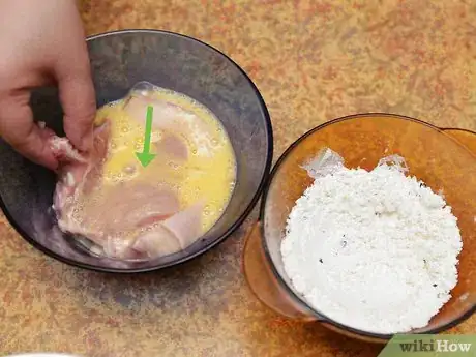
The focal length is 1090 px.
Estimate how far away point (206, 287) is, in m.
0.726
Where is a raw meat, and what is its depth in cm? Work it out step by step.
Location: (121, 204)
Edges: (51, 146), (192, 241)
Apparent size = √((192 - 51)² + (241 - 146)²) = 170 px
Actual size ≈ 11.5 cm
Distance from the camera = focal length × actual size / apparent size = 1090 × 11.5 / 170 = 73.7 cm
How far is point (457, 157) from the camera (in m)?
0.729
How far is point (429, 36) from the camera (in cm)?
82.7
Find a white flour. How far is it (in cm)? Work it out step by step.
Location: (373, 248)
Edges: (290, 215), (455, 284)
Apparent size = √((455 - 290)² + (284 - 215)²) = 179 px
Actual size ≈ 11.8 cm
Distance from the camera = focal length × actual size / apparent size = 1090 × 11.8 / 179 = 71.9 cm
